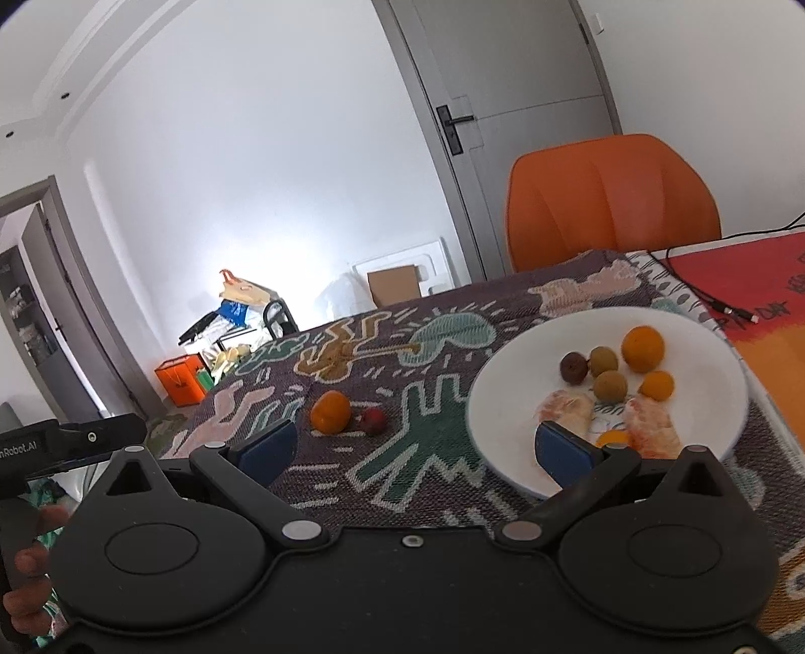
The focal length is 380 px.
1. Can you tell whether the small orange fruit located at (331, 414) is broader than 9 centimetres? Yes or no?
no
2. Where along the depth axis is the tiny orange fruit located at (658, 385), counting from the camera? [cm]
22.9
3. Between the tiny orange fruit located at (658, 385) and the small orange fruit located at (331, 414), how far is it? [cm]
28.0
